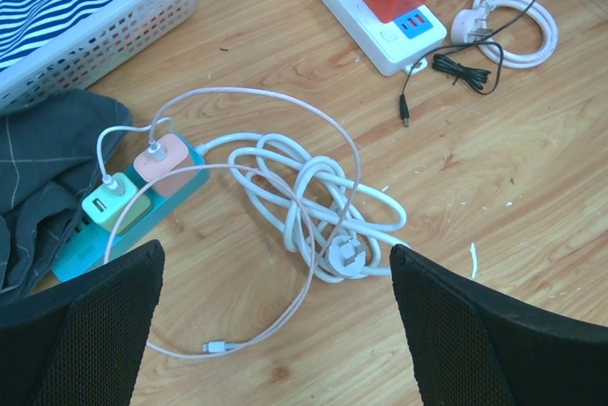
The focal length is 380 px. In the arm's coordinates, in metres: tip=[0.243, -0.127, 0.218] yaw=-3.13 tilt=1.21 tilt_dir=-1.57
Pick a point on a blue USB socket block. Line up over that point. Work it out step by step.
Blue USB socket block: pixel (78, 259)
Going straight down, the gripper lands at: (272, 294)
Error right in the image ≈ -0.164 m
Error up in the image ≈ 0.022 m
Image right, in the arm's axes = (cos(yaw), sin(yaw)) = (cos(-3.13), sin(-3.13)) = (-1.000, -0.012)
Image up, in the arm's axes = (-sin(yaw), cos(yaw)) = (0.012, -1.000)
Move = error right × image right + error up × image up = -0.164 × (-1.000, -0.012) + 0.022 × (0.012, -1.000) = (0.164, -0.020) m
Goal = tip + move = (0.243, -0.127) + (0.164, -0.020) = (0.407, -0.147) m
Distance to move = √(0.164² + (-0.020)²) = 0.165 m
Already lined up (within 0.02 m)? 0.165 ≥ 0.02, so no
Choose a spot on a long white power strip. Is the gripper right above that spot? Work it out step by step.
Long white power strip: pixel (395, 41)
Going straight down, the gripper lands at: (272, 294)
Error right in the image ≈ 0.122 m
Error up in the image ≈ 0.254 m
Image right, in the arm's axes = (cos(yaw), sin(yaw)) = (cos(-3.13), sin(-3.13)) = (-1.000, -0.012)
Image up, in the arm's axes = (-sin(yaw), cos(yaw)) = (0.012, -1.000)
Move = error right × image right + error up × image up = 0.122 × (-1.000, -0.012) + 0.254 × (0.012, -1.000) = (-0.119, -0.255) m
Goal = tip + move = (0.243, -0.127) + (-0.119, -0.255) = (0.124, -0.382) m
Distance to move = √((-0.119)² + (-0.255)²) = 0.281 m
Lined up (within 0.02 m)? 0.281 ≥ 0.02, so no
